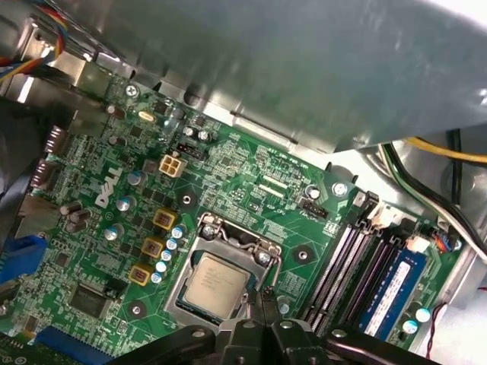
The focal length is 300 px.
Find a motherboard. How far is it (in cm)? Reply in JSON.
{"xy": [181, 213], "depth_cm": 17.9}
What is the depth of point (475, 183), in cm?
17.9
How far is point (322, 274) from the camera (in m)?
0.172
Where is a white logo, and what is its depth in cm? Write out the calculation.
Location: (102, 201)
Edge pixels: (99, 205), (115, 170)
Apparent span = √((115 − 99)² + (205 − 170)²) = 38 px
True span ≈ 2.4 cm
Distance = focal length × true span / apparent span = 300 × 2.4 / 38 = 18.9 cm
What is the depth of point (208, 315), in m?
0.177
